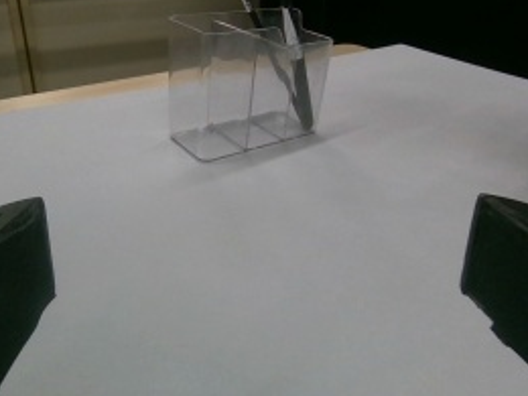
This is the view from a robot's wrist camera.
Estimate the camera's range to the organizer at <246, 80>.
About 0.330 meters
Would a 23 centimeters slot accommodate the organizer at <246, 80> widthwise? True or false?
True
